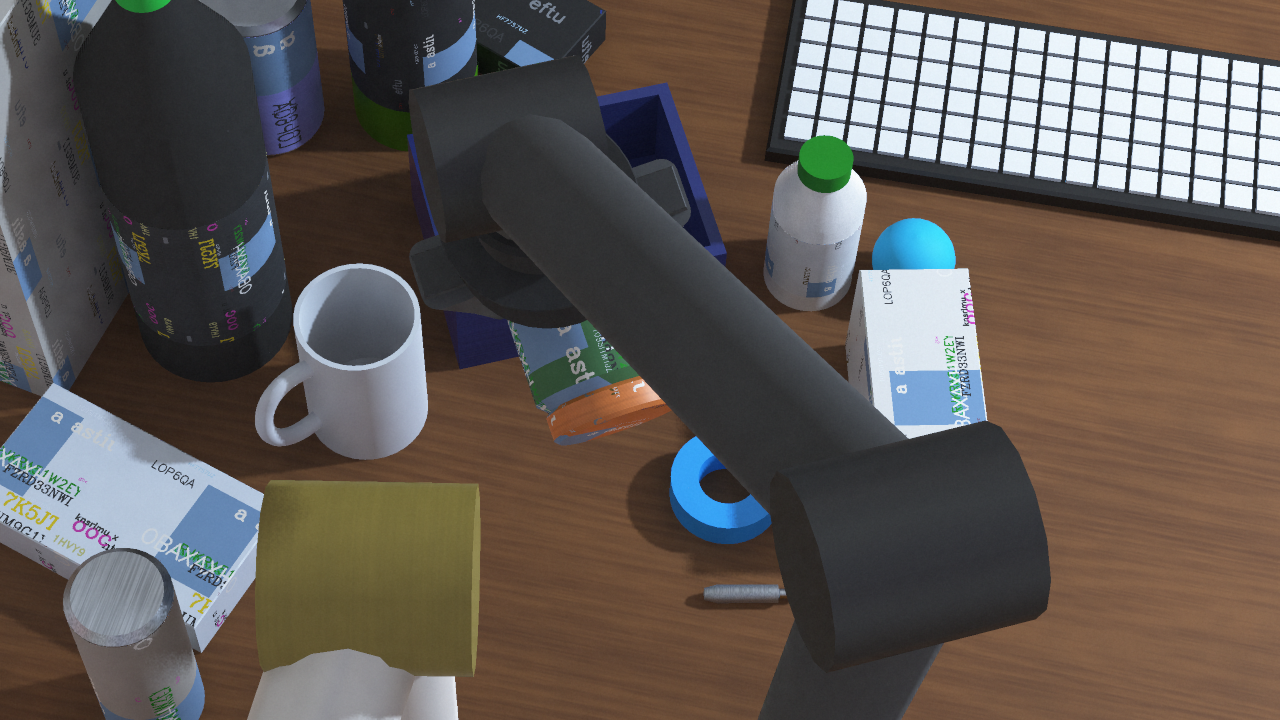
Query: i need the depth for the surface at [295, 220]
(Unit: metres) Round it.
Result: approx. 1.5 meters
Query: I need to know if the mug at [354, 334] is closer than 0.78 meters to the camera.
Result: nope
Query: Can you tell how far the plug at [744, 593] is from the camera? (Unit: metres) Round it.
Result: approx. 1.3 meters
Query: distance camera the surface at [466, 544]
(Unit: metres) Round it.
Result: approx. 0.8 meters
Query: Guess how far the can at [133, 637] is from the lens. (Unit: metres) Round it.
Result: approx. 1.2 meters
